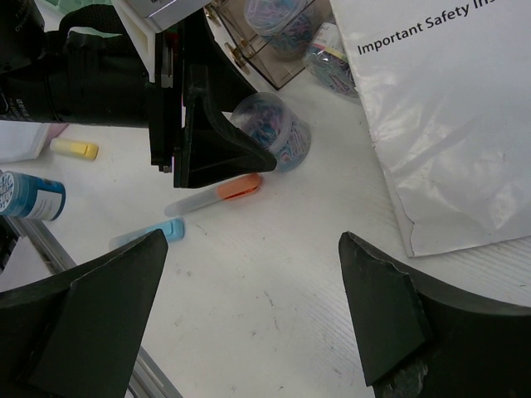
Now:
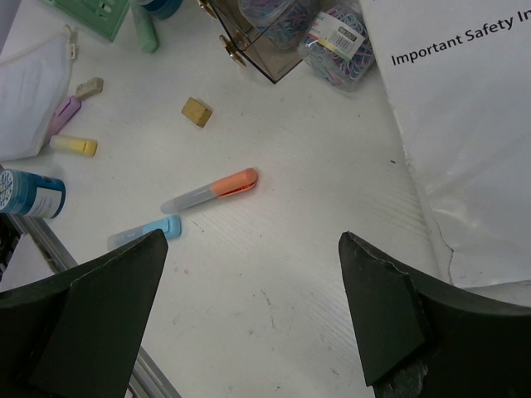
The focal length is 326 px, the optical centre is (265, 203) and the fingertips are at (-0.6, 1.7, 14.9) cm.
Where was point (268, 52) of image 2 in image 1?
[271, 60]
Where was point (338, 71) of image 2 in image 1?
[344, 78]
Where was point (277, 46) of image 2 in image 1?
[281, 55]
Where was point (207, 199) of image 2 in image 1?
[210, 202]
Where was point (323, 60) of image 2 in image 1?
[328, 67]
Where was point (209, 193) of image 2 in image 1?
[213, 196]
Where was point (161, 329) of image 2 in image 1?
[163, 330]
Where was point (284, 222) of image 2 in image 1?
[286, 225]
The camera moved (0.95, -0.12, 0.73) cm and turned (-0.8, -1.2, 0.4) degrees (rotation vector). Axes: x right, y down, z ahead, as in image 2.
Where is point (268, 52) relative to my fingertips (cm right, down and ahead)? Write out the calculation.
In image 1: (271, 60)
Lens distortion: small
With the camera's turn undone = (271, 60) rotated by (0.8, 1.2, -0.4) degrees = (277, 54)
Disparity in x = 277 - 268 = 9 px, too small to triangulate
Depth: about 29.8 cm
Right of the camera = (x - centre x) * depth / focal length = (268 - 265) * 29.8 / 326 = 0.3 cm
Down from the camera = (y - centre y) * depth / focal length = (52 - 203) * 29.8 / 326 = -13.8 cm
Offset = (right, down, depth) - fingertips = (0.3, -13.8, 29.8) - (-0.6, 1.7, 14.9) = (0.9, -15.5, 14.9) cm
Between the fingers? no
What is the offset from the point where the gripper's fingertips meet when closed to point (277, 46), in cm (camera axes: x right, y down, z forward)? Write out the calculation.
In image 1: (281, 55)
Lens distortion: small
With the camera's turn undone = (281, 55) rotated by (0.8, 1.2, -0.4) degrees = (287, 49)
Disparity in x = 287 - 277 = 10 px
Pixels from centre = 287 - 265 = 22 px
Depth = (focal length * move right - pixels from centre * move ahead) / disparity = (326 * 0.95 - 22 * 0.73) / 10 = (309.7 - 16.06) / 10 = 293.64 / 10 = 29.4 cm
Right of the camera = (x - centre x) * depth / focal length = (277 - 265) * 29.4 / 326 = 1.1 cm
Down from the camera = (y - centre y) * depth / focal length = (46 - 203) * 29.4 / 326 = -14.2 cm
Offset = (right, down, depth) - fingertips = (1.1, -14.2, 29.4) - (-0.6, 1.7, 14.9) = (1.7, -15.9, 14.5) cm
Between the fingers? no
